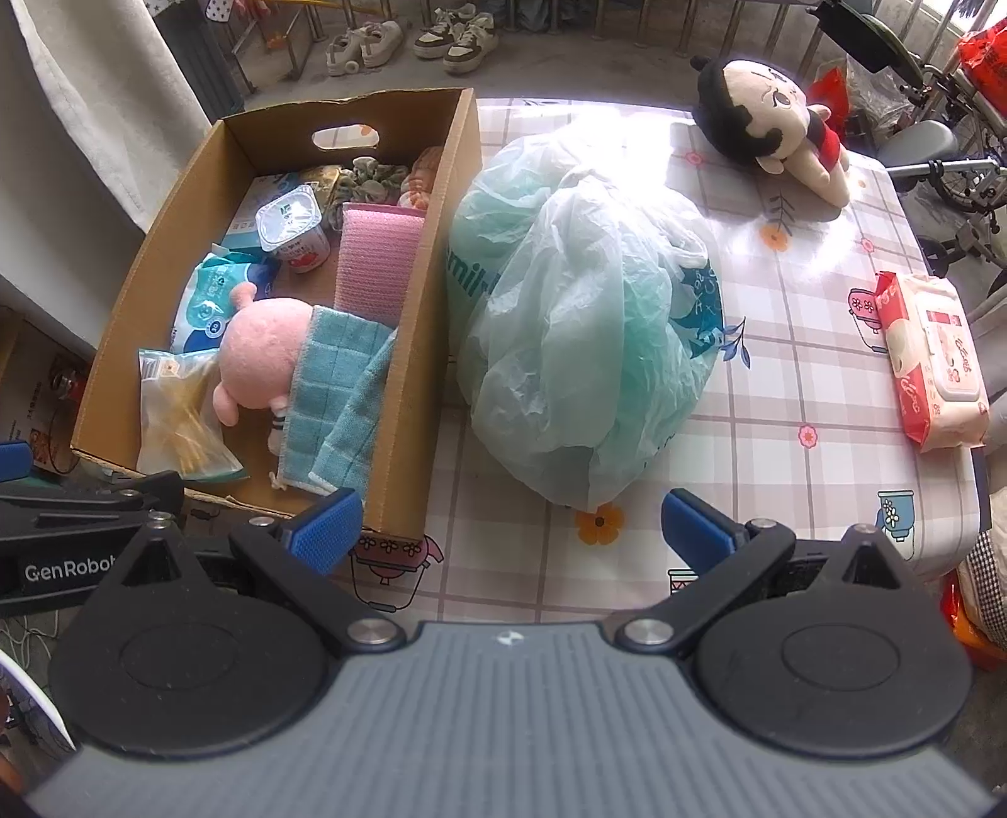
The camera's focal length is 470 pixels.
Check this for me: is the printed plastic bag at pixel (585, 291) wider than 100 mm?
yes
Along the camera's depth axis, is the pink knitted sponge farther or closer than the printed plastic bag at pixel (585, 291)?
farther
Which way must the pink knitted sponge move to reach the black-haired plush doll, left or right?
right
Which way across the photo must the printed plastic bag at pixel (585, 291) be dragged so that it reaches the pink knitted sponge? Answer right or left.
left
For reaching the black-haired plush doll, does the printed plastic bag at pixel (585, 291) go up or down in the picture?
up
which way does the teal towel at pixel (340, 345) need to move to get to the black-haired plush doll? left or right?
right
The printed plastic bag at pixel (585, 291) is where the black-haired plush doll needs to go. Does it have to move closer to the camera or farther from the camera?
closer
Looking at the frame, which way is the teal towel at pixel (340, 345) from the black-haired plush doll, up or down?
down
